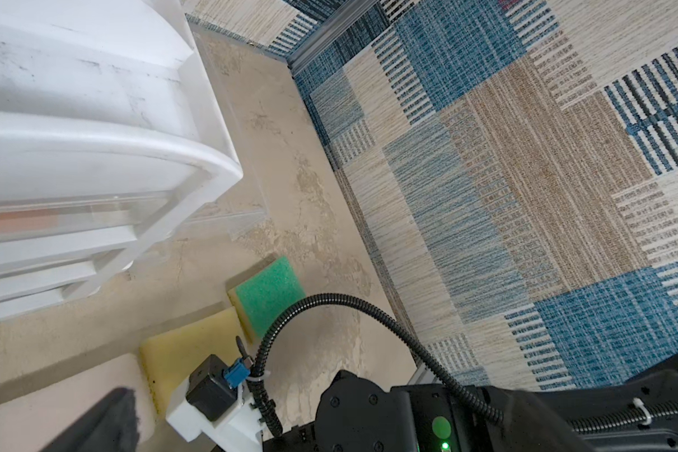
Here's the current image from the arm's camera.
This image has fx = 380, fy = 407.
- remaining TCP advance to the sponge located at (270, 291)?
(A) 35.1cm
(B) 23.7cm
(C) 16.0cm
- A
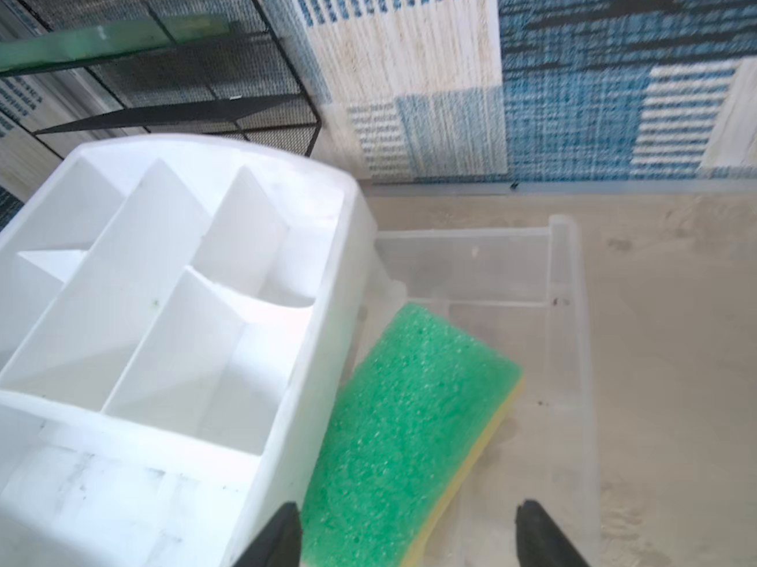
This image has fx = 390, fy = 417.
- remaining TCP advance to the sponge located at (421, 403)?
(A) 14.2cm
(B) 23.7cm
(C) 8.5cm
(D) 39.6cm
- C
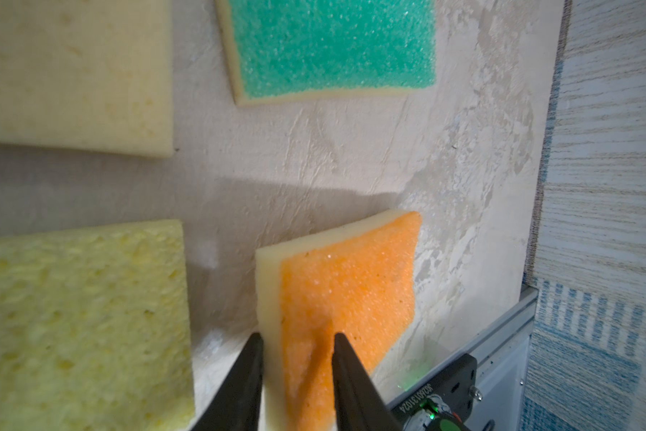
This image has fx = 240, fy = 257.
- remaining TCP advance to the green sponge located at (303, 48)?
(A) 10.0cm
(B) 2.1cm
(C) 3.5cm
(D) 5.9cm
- D
